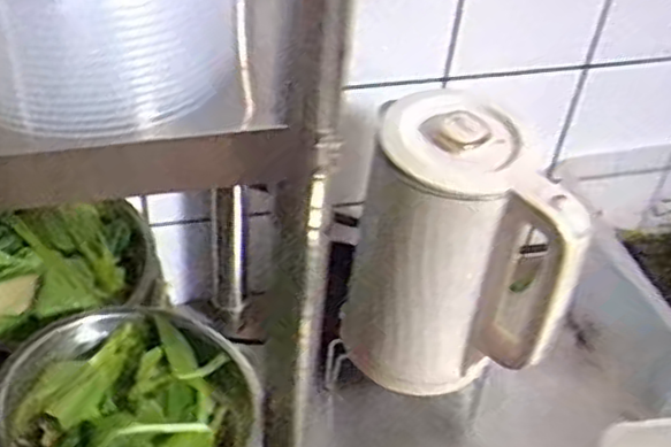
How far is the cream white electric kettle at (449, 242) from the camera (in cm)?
73.3
